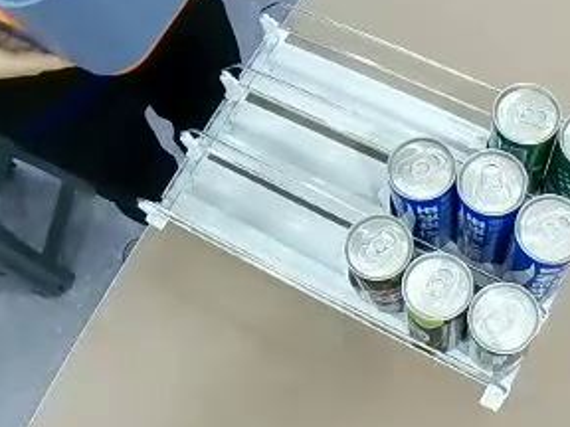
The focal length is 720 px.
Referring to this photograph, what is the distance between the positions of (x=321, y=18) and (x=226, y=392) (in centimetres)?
39.5

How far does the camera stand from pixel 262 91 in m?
0.718

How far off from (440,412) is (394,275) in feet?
0.514

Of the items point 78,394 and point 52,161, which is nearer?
point 78,394

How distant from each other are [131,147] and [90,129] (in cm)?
10.3

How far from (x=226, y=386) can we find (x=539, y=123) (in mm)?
355

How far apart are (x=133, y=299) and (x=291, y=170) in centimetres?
19.8

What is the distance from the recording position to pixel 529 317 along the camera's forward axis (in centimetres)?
47.6

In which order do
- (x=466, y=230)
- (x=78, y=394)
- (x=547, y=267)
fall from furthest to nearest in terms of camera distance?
1. (x=78, y=394)
2. (x=466, y=230)
3. (x=547, y=267)

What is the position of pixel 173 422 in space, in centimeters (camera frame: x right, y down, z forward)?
(-10.5, 19.1, 63.2)

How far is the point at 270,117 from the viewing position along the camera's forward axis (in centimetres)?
70.8

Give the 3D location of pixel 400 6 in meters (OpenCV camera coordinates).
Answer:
(0.119, -0.219, 0.722)

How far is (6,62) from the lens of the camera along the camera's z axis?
1.454 ft

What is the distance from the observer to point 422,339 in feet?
1.842

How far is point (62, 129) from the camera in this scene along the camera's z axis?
831 mm

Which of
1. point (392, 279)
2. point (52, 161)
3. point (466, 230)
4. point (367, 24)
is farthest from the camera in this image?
point (52, 161)

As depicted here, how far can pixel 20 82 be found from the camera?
0.722 metres

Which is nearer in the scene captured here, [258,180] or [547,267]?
[547,267]

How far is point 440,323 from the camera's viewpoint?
0.494m

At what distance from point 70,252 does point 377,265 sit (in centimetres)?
136.4

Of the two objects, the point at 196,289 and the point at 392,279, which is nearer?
the point at 392,279

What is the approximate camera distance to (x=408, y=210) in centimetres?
53.6

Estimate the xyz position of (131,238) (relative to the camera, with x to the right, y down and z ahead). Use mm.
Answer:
(-375, 57, 1709)
